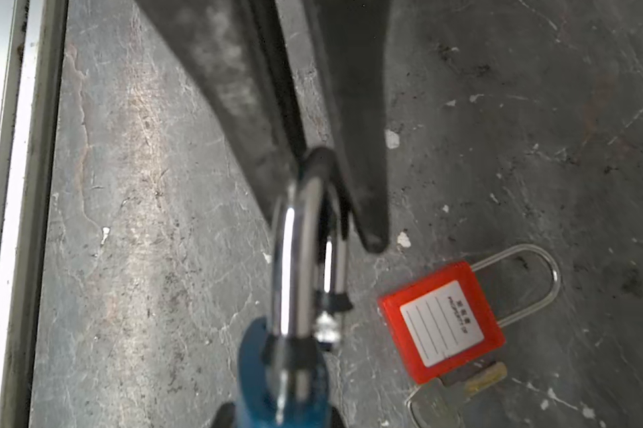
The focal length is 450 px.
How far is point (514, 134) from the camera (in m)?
0.242
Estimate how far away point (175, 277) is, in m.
0.240
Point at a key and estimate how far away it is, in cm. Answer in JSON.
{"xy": [435, 401], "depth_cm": 22.0}
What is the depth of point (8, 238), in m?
0.251
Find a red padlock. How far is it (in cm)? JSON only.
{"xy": [445, 326], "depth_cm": 20.9}
